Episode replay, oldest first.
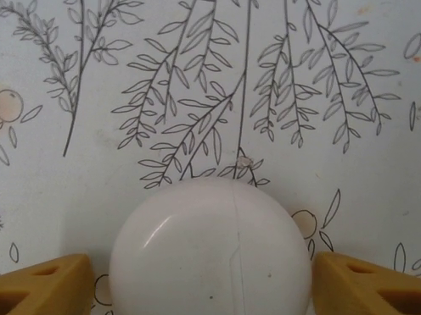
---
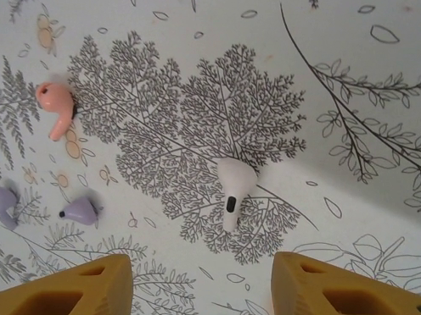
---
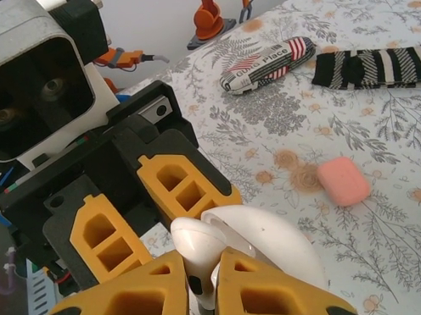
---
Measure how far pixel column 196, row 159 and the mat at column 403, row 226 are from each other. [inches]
Roughly 12.4 inches.
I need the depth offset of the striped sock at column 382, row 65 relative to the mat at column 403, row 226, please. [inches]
4.6 inches more distance.
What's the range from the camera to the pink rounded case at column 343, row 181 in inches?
That's 15.2 inches.
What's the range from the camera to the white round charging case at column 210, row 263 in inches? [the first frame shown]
3.0 inches, roughly.
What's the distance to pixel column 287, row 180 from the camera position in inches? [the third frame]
That's 17.0 inches.
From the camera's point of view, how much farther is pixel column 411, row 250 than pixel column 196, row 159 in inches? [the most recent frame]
Estimated 8.2 inches.
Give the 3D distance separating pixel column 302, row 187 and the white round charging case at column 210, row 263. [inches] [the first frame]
They're about 1.4 inches apart.
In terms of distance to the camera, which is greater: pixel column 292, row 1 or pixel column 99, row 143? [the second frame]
Pixel column 99, row 143 is farther.
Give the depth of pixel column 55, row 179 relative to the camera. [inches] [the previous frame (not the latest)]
About 7.8 inches.
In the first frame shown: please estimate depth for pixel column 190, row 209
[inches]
Around 3.0 inches.
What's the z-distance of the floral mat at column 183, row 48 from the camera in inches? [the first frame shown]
The camera is 3.5 inches from the floral mat at column 183, row 48.
